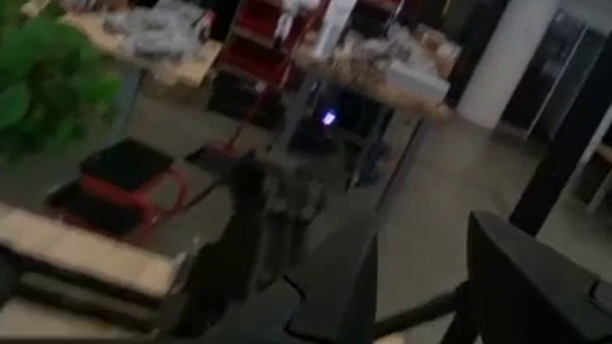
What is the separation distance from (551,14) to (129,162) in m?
4.57

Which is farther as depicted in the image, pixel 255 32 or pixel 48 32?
pixel 255 32

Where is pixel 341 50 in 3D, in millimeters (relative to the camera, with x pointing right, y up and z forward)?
(180, 599, 2615)

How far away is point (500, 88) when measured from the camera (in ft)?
17.96

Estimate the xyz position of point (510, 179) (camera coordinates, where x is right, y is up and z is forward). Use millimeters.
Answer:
(2143, -81, 5392)

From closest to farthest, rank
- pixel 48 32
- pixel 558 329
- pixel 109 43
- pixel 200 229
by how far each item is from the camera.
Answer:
pixel 558 329, pixel 48 32, pixel 109 43, pixel 200 229

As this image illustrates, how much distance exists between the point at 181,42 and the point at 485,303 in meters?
2.27

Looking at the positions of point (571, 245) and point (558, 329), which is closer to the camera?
point (558, 329)

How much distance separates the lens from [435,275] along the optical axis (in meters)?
3.18

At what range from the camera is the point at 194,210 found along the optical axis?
279.8cm

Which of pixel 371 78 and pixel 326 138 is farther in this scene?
pixel 326 138

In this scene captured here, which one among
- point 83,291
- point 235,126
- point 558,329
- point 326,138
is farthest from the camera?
point 235,126

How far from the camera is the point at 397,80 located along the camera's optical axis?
250.6 cm

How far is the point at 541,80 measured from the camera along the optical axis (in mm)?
5478

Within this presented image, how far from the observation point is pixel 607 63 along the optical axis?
1.984 ft

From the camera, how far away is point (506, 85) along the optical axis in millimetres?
5456

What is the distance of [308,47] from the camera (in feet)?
8.12

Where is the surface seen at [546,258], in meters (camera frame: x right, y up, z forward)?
(0.036, -0.013, 0.077)

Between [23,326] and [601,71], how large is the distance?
0.80m

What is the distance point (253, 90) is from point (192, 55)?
161.5 cm

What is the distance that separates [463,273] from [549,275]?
3.48 m

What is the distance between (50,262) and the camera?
846mm

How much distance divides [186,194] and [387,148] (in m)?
1.80
